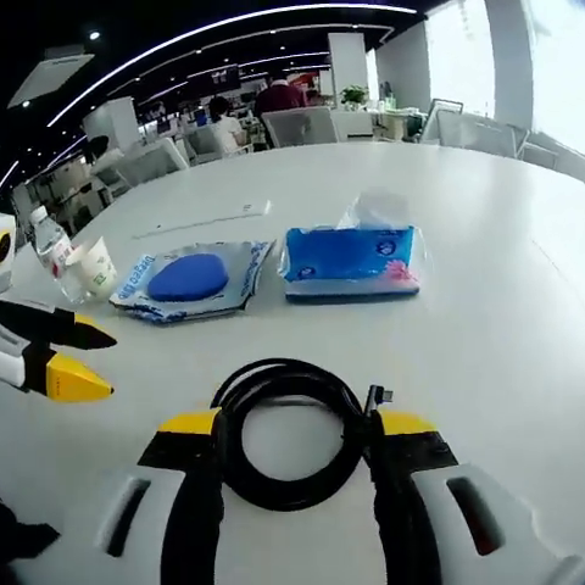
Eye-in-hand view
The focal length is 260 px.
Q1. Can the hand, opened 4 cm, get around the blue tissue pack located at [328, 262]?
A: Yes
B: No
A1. B

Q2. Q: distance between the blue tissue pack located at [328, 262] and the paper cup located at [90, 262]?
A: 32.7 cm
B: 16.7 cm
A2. A

